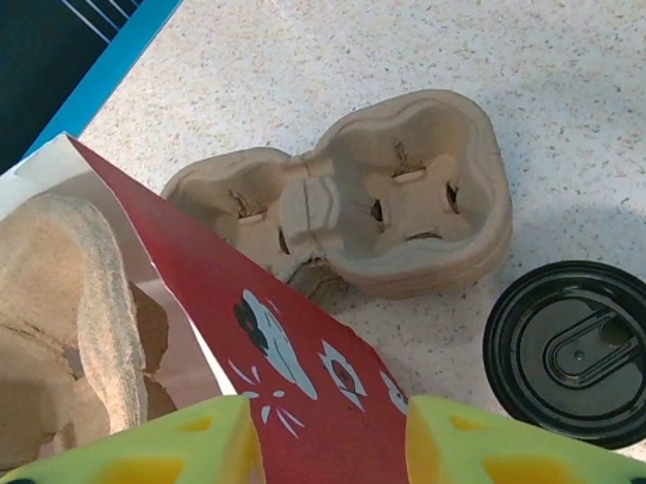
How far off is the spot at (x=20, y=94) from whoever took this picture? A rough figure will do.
58 cm.
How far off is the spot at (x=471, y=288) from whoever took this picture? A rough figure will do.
35 cm.
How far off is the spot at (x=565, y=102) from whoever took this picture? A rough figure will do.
37 cm.
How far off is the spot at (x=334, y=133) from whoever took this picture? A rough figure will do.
32 cm.
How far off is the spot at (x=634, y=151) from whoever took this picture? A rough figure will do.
34 cm.
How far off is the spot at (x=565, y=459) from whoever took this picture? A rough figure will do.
7 cm.
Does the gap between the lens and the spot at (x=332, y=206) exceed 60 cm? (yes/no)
No.
